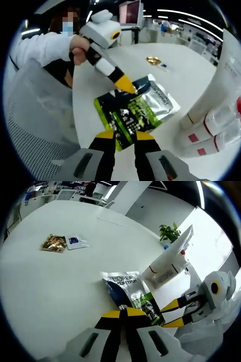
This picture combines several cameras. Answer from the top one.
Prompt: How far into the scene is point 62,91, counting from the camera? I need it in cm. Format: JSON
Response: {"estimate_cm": 18.0}

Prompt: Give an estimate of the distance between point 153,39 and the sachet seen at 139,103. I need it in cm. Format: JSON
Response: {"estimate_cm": 351.5}

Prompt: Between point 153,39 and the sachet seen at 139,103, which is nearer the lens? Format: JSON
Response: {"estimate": "sachet seen at 139,103"}

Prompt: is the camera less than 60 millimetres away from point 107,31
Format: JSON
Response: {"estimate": false}

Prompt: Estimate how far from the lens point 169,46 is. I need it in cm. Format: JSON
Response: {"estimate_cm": 49.6}

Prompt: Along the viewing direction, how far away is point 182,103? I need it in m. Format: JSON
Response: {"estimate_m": 0.159}

